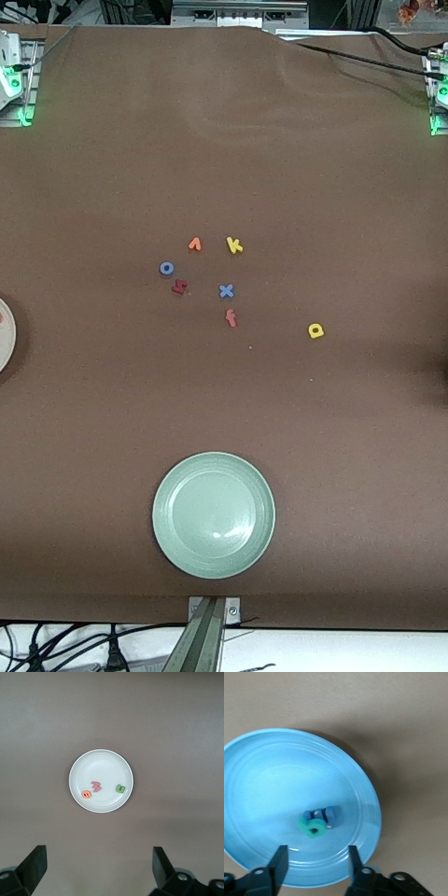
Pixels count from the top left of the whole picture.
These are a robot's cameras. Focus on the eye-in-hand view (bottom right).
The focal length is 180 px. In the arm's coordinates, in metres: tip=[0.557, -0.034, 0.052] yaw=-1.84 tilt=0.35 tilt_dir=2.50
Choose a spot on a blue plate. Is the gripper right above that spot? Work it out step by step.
Blue plate: at (248, 788)
Where the gripper would land: (323, 830)
Offset right in the image: about -0.087 m
Offset up in the image: about 0.040 m
Image right, in the arm's axes = (cos(yaw), sin(yaw)) = (cos(-1.84), sin(-1.84)) = (-0.266, -0.964)
Image up, in the arm's axes = (-sin(yaw), cos(yaw)) = (0.964, -0.266)
Move = offset right * image right + offset up * image up = -0.087 * (-0.266, -0.964) + 0.040 * (0.964, -0.266) = (0.062, 0.073) m
Goal = tip + move = (0.557, -0.034) + (0.062, 0.073) = (0.619, 0.039) m
Distance to move = sqrt(0.062^2 + 0.073^2) = 0.096 m
Lined up (within 0.02 m)? 0.096 >= 0.02, so no
